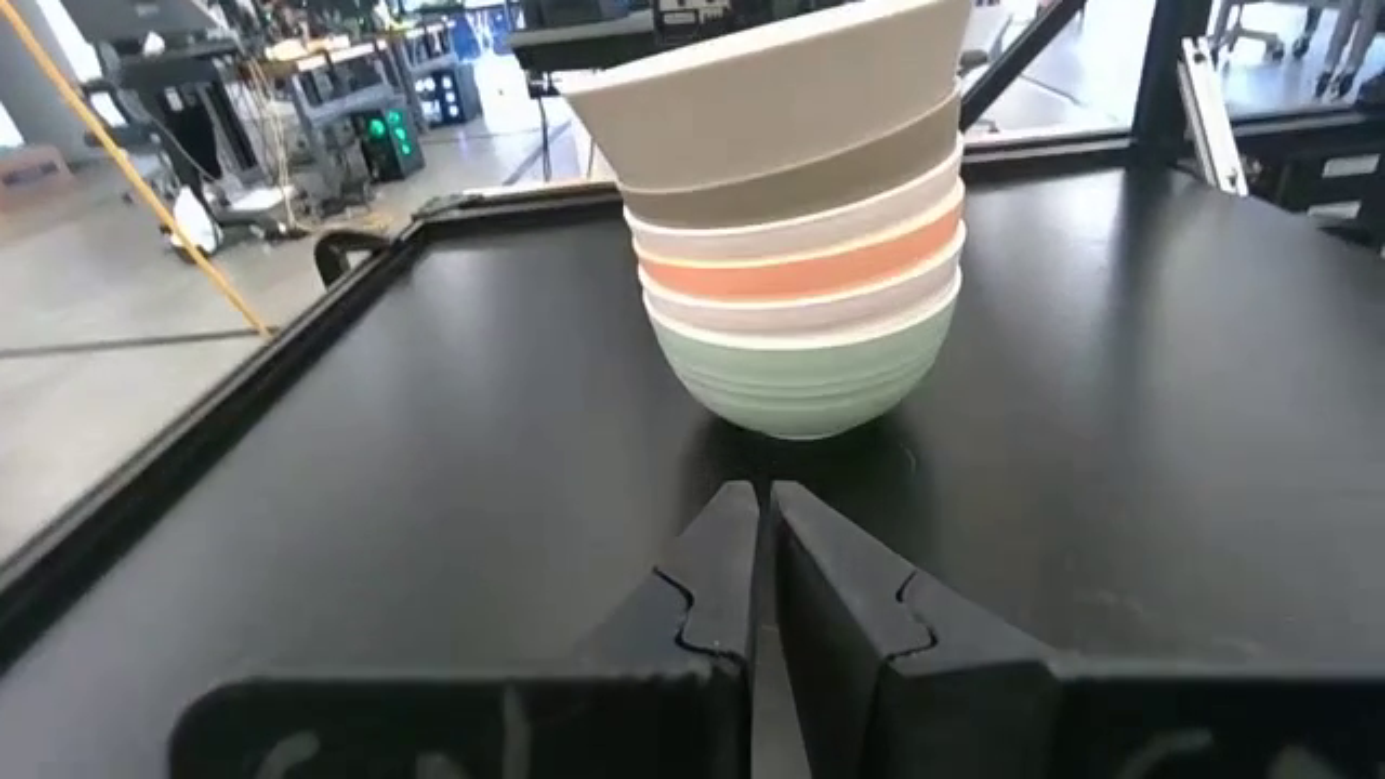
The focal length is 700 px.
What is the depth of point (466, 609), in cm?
28.3
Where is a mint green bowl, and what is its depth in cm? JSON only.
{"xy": [801, 388], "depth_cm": 27.9}
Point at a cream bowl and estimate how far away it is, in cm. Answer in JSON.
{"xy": [829, 312], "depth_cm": 26.1}
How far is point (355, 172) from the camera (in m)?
3.64
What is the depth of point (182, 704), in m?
0.26
